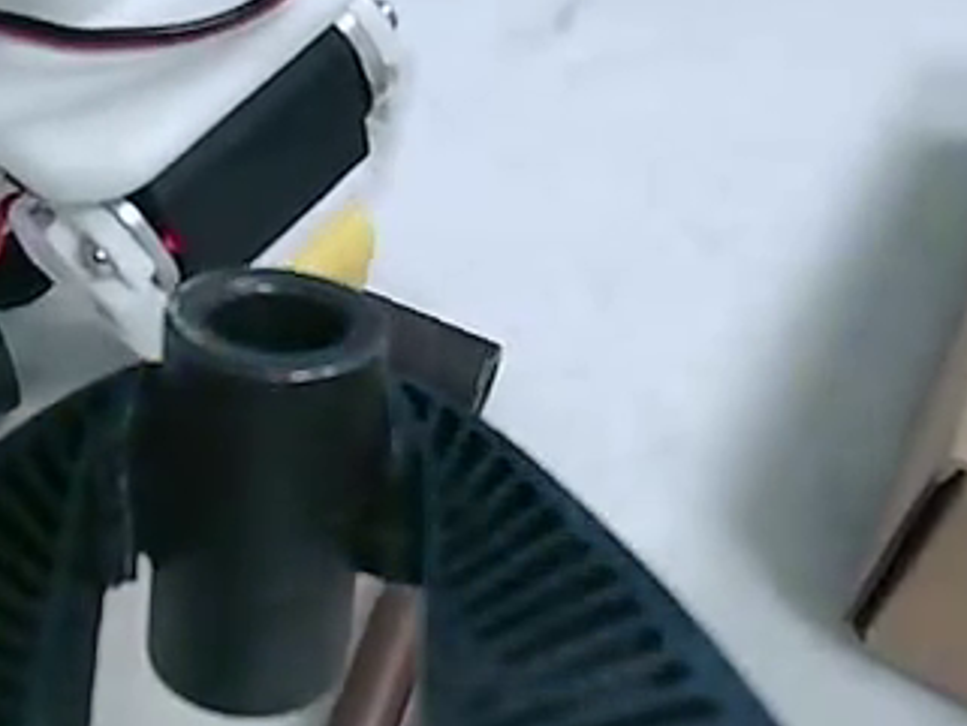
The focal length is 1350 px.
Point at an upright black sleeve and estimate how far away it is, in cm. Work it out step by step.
Position in the image: (272, 588)
Opposite edges: (255, 268), (274, 716)
Size in pixels = √((274 − 255)² + (716 − 268)²) = 448 px
Actual size ≈ 3.9 cm
Depth = focal length × actual size / size in pixels = 1350 × 3.9 / 448 = 11.8 cm
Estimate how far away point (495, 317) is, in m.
0.266
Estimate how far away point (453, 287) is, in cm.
27.2
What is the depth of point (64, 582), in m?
0.097
